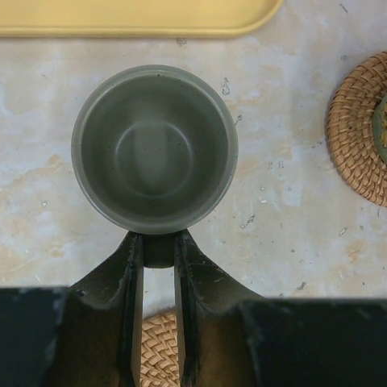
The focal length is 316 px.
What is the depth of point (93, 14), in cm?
17.8
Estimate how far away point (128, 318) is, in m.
0.067
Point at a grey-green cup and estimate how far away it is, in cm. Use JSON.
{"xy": [155, 148], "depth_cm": 15.0}
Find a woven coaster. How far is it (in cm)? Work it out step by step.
Position in the image: (368, 133)
Edge pixels: (369, 58), (369, 200)
Size in the image = 200 - 58 = 142 px
Physical size: about 8.7 cm
Distance from the camera = focal length * physical size / size in the image = 316 * 8.7 / 142 = 19.4 cm
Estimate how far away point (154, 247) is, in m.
0.135
